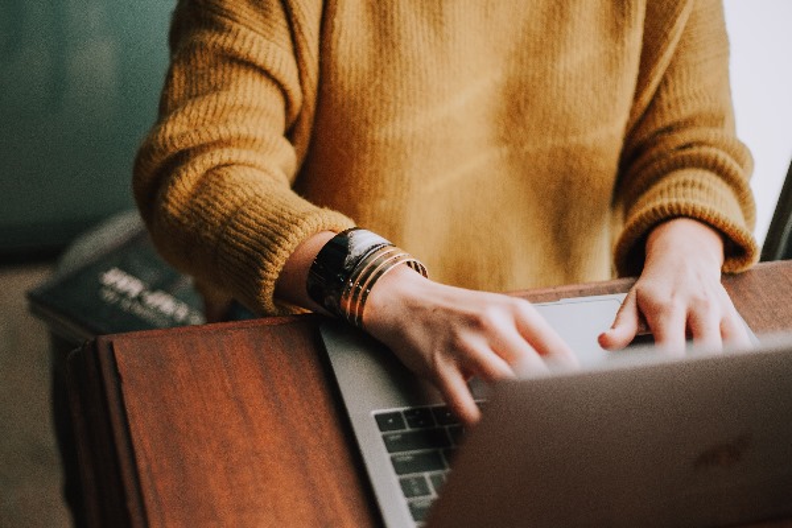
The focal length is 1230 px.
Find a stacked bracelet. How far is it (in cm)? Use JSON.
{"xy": [353, 271], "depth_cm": 83.0}
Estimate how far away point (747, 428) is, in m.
0.657
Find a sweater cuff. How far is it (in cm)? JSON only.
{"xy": [693, 206], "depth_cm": 94.3}
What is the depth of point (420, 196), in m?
1.052
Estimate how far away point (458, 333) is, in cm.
78.3
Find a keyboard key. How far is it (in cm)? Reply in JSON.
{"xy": [416, 440], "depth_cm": 74.6}
